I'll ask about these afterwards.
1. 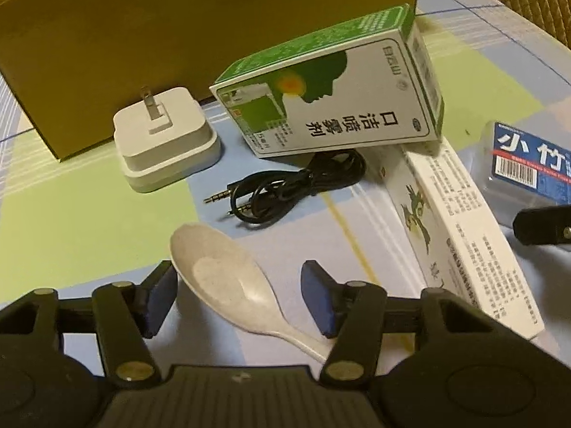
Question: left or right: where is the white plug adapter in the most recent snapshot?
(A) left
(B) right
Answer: A

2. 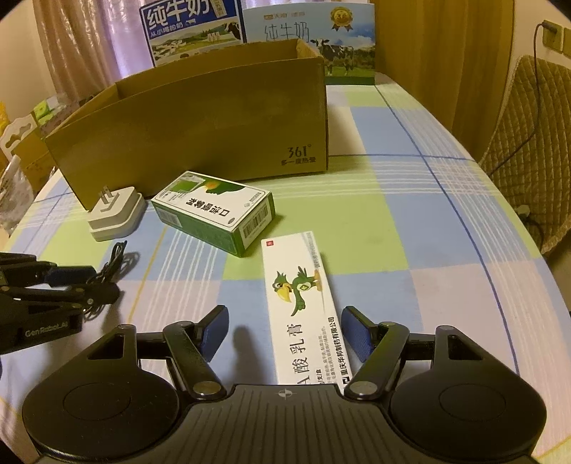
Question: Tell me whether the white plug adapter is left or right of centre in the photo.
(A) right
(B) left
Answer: B

